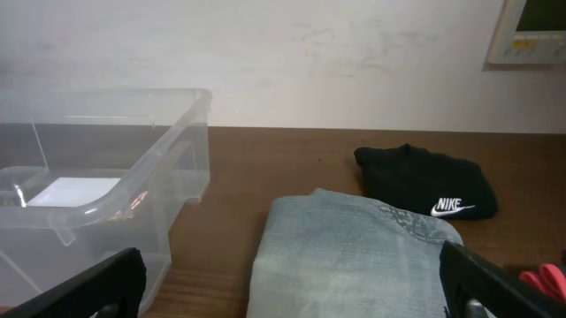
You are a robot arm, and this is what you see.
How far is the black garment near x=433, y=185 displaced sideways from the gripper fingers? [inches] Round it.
8 inches right
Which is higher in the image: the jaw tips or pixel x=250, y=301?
the jaw tips
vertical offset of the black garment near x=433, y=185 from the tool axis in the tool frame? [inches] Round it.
5 inches down
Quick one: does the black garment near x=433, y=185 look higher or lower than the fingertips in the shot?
higher
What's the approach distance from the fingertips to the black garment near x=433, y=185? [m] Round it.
0.26 meters
